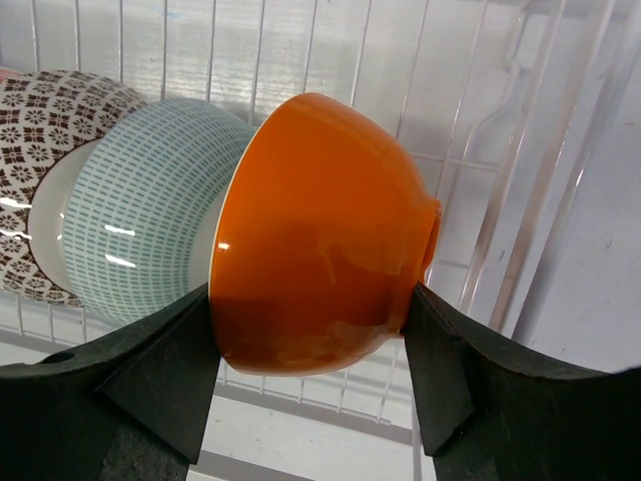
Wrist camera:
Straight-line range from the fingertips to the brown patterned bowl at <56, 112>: 12.2 centimeters.
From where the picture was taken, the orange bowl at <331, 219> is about 11.6 centimeters away.
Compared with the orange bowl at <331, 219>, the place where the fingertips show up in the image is lower.
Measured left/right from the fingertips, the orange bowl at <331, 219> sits 0.6 centimeters right.
